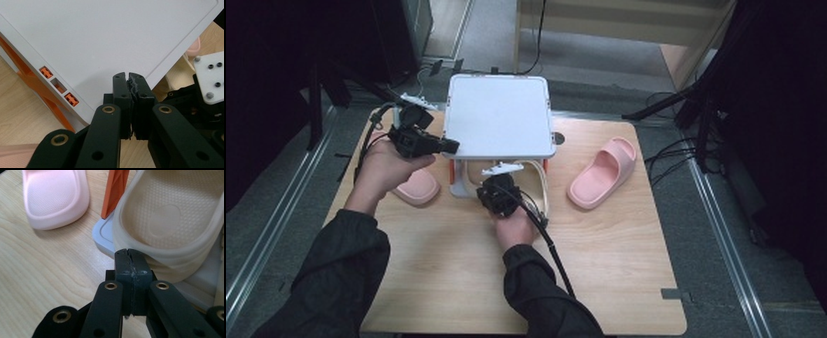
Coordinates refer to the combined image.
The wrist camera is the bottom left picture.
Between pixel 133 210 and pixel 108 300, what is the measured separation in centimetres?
8.7

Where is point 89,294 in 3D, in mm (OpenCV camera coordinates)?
(-22, 41, 155)

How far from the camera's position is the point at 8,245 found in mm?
209

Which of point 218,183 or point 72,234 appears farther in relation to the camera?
point 72,234

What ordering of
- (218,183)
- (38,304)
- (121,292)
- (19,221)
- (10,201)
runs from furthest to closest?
1. (10,201)
2. (19,221)
3. (38,304)
4. (218,183)
5. (121,292)

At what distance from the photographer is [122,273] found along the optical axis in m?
0.077

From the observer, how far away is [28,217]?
0.193 meters

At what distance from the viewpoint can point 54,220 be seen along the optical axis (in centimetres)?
18.6

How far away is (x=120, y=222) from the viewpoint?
0.371 feet

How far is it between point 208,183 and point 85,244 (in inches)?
5.46

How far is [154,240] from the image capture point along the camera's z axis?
0.403 ft

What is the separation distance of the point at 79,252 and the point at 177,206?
0.116 meters

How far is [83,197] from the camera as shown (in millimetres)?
198

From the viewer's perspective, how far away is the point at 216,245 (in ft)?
0.489

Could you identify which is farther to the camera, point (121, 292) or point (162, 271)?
point (162, 271)

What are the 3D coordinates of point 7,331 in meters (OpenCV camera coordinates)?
(-0.104, 0.077, 0.152)

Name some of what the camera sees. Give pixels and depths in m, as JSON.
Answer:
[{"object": "orange post", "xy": [114, 191], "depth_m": 0.171}, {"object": "beige slipper", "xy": [177, 215], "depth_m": 0.131}]

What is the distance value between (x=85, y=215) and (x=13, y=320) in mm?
146
